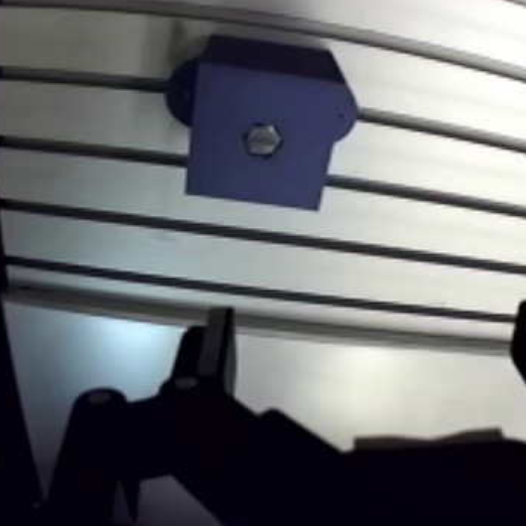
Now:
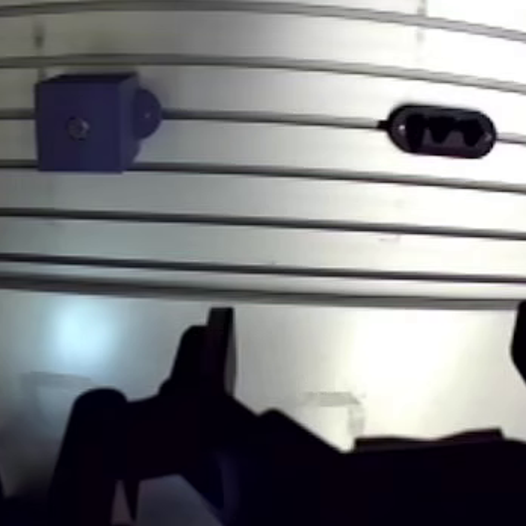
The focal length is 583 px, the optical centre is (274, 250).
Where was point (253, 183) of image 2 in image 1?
[443, 214]
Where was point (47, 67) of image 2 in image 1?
[187, 19]
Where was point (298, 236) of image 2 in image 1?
[476, 277]
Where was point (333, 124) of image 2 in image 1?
out of view
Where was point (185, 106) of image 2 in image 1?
[380, 106]
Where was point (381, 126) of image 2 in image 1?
out of view
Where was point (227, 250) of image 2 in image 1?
[390, 286]
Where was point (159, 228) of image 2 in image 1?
[310, 255]
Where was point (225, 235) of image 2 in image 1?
[393, 269]
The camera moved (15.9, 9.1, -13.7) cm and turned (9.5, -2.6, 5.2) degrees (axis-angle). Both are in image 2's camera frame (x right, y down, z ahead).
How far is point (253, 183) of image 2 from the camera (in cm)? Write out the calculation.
Same point in image 1: (443, 214)
Lens distortion: too large to triangulate
Depth ~ 53.6 cm
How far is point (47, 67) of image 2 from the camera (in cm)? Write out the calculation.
Same point in image 1: (187, 19)
Lens distortion: too large to triangulate
Depth ~ 48.8 cm
